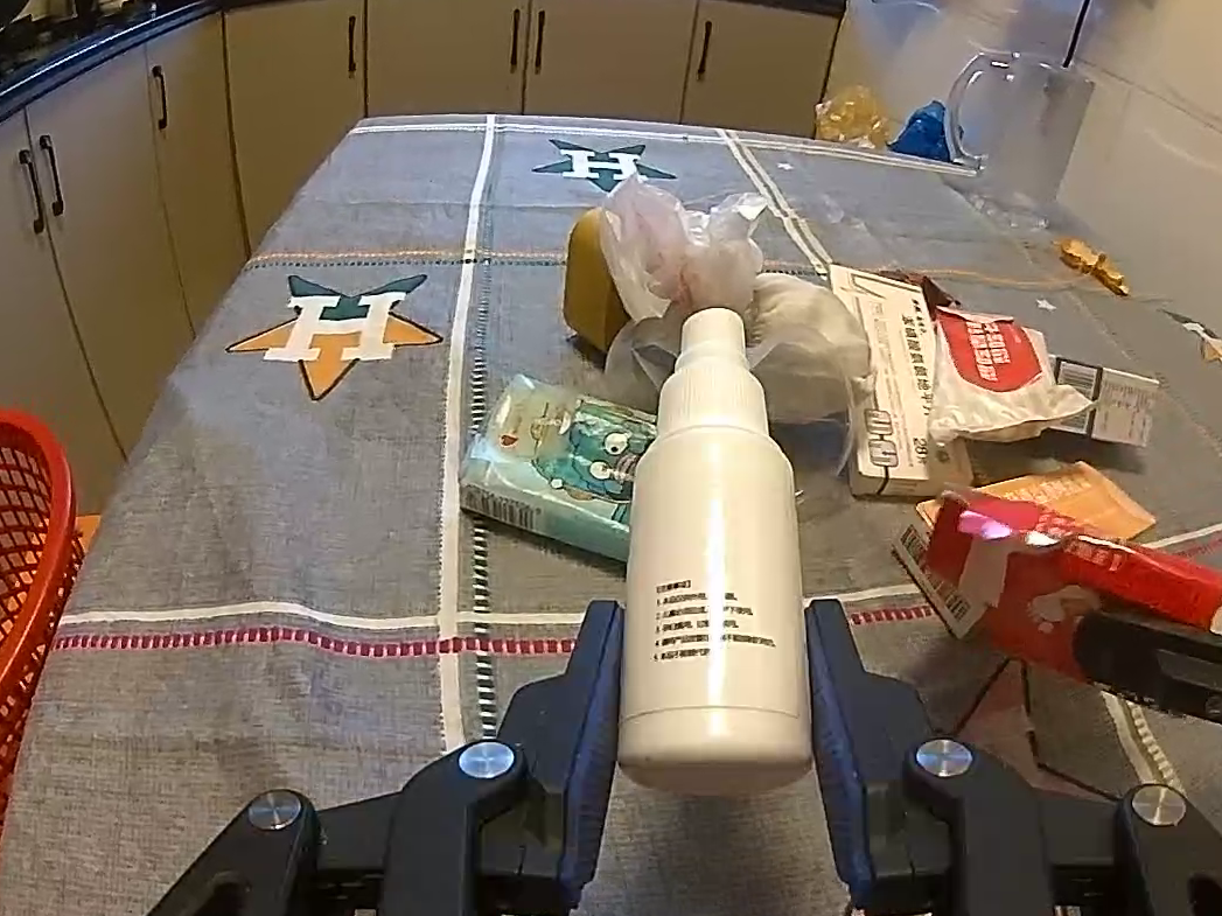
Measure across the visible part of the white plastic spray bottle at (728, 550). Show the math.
Real span ≈ 2.8 cm
Edges: (629, 550), (800, 550)
Span in the image = 800 - 629 = 171 px
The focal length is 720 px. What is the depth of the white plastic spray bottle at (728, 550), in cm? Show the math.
Depth = focal length * real span / span in the image = 720 * 2.8 / 171 = 11.8 cm
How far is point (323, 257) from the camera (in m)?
0.346
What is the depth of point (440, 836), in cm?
6.4
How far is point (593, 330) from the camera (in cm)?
30.6
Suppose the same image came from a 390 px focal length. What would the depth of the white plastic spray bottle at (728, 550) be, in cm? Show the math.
Depth = focal length * real span / span in the image = 390 * 2.8 / 171 = 6.4 cm
